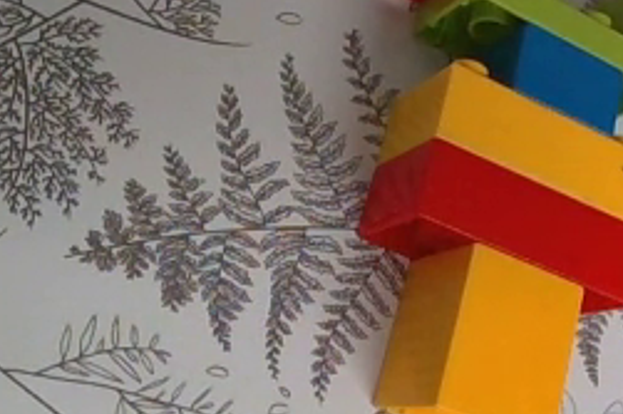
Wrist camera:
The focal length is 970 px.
At what distance from the camera does the red two-by-two brick at pixel 435,199 appear in m? Just the number.
=> 0.22
Depth of the blue brick at pixel 534,63 from the viewer in m? Just the number.
=> 0.23
Longest visible extent of the blue brick at pixel 534,63 in m? Just the number.
=> 0.04
